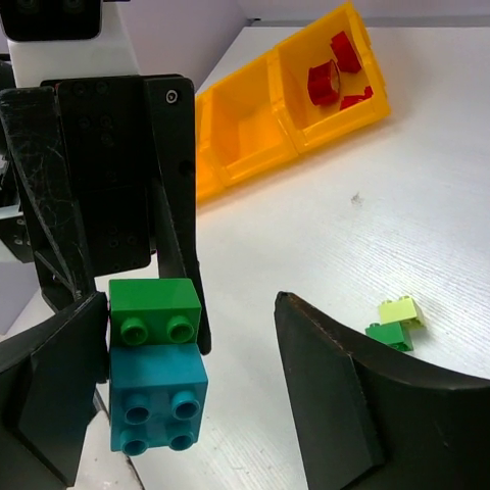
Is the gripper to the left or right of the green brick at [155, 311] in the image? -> Right.
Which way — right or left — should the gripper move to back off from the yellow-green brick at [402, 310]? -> Left.
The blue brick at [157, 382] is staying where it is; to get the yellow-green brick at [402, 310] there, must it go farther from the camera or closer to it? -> Closer.
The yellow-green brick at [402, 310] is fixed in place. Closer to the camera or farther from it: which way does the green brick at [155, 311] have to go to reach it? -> Farther.
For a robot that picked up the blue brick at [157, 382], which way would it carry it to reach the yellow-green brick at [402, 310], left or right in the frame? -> Right.
